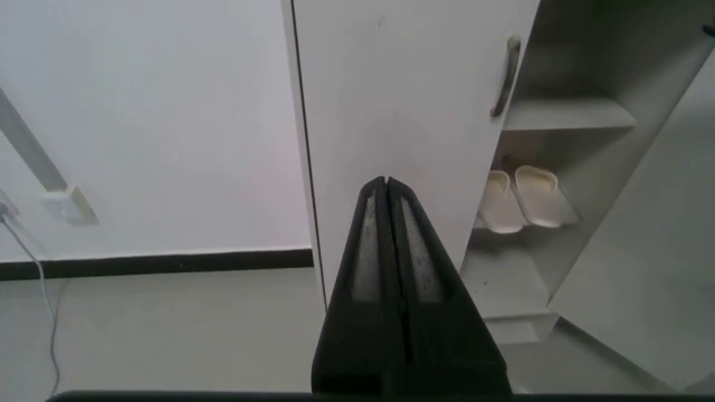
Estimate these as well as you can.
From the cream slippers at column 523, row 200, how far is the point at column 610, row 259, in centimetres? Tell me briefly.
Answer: Somewhere around 20.0 cm.
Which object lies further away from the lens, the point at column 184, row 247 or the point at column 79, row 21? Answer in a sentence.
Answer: That would be the point at column 184, row 247.
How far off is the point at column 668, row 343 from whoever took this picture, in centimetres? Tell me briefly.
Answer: Maybe 72.0 cm.
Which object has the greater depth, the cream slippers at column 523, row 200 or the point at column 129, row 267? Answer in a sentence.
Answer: The point at column 129, row 267 is more distant.
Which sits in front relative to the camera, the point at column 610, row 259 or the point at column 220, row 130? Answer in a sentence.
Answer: The closer one is the point at column 610, row 259.
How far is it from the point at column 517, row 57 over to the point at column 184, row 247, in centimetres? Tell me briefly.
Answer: 101.0 cm
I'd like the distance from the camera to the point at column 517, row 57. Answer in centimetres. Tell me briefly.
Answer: Close to 44.1 cm.
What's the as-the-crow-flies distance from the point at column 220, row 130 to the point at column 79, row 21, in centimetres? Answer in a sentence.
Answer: I'd say 31.1 cm.
